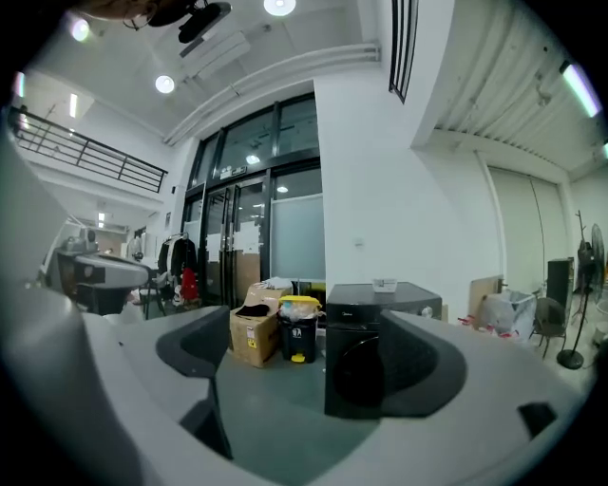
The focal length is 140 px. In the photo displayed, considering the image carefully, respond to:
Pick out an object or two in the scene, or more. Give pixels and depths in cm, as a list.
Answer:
- yellow lid (299,299): 128.2 cm
- washing machine (366,346): 57.3 cm

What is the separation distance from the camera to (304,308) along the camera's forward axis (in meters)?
1.254

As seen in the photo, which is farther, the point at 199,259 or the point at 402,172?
the point at 199,259

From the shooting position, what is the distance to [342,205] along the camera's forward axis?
157.5 cm

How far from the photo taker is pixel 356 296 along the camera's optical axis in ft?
2.450

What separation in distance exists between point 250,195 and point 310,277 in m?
1.752

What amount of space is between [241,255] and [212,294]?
111.5 centimetres

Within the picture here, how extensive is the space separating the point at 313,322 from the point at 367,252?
885 mm

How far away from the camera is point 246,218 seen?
2357mm

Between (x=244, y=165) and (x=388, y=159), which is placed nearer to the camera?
(x=388, y=159)

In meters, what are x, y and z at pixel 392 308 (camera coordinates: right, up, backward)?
(0.407, -0.309, -0.567)

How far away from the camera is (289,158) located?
212.4cm

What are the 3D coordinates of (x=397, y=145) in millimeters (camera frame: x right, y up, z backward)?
(1158, 1199, -1407)

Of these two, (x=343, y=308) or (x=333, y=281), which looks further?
(x=333, y=281)

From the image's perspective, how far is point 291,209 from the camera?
2.154 metres

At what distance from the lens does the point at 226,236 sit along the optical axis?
2434 millimetres

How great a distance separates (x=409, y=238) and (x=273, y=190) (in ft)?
6.844

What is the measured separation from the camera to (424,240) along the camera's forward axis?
1.269m
